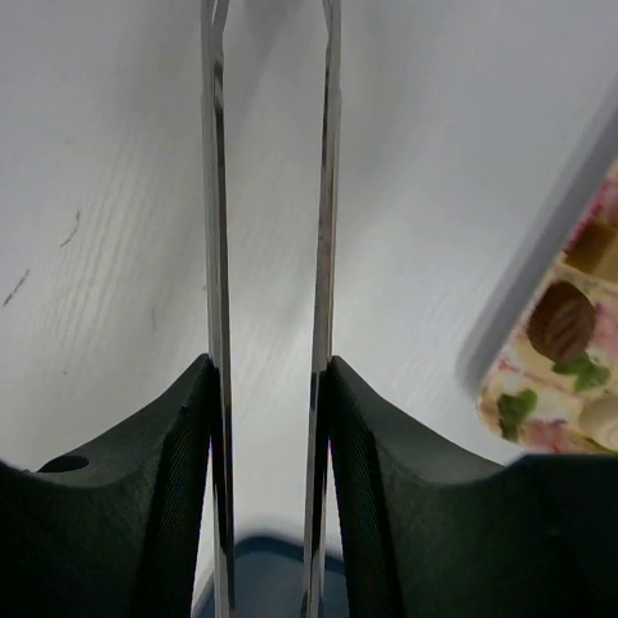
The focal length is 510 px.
Is the brown chocolate at (564, 316) less than 30 centimetres from the gripper's fingertips? Yes or no?
Answer:
yes
